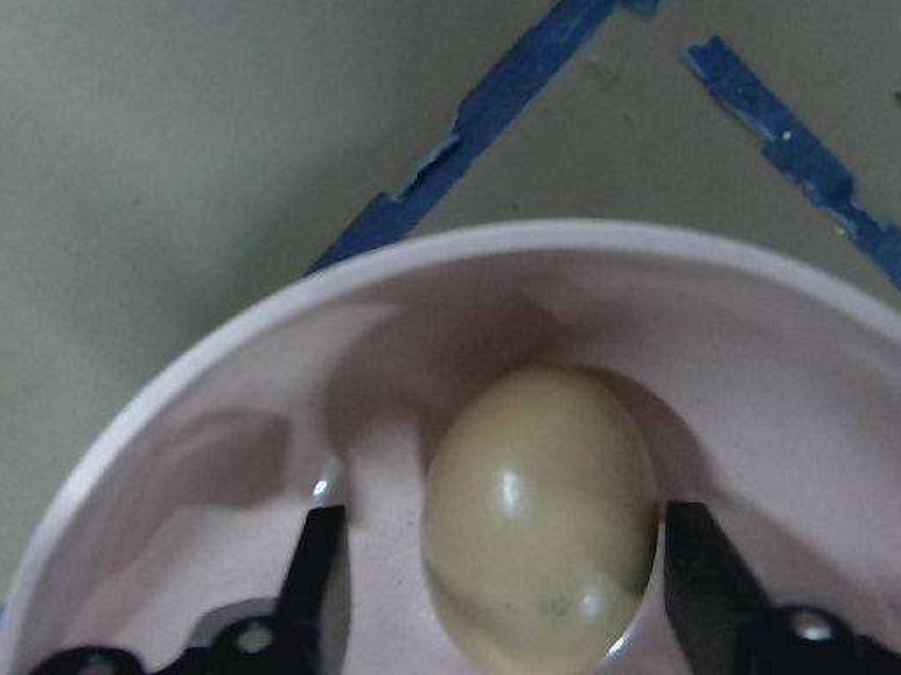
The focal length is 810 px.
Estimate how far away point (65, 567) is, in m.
0.11
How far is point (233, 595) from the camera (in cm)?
15.8
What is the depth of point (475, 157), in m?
0.16
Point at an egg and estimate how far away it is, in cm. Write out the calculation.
Position in the image: (538, 525)
Edge pixels: (423, 520), (655, 520)
Apparent span = 655 - 423 = 232 px
Real span ≈ 4.1 cm
Depth = focal length × real span / apparent span = 810 × 4.1 / 232 = 14.3 cm
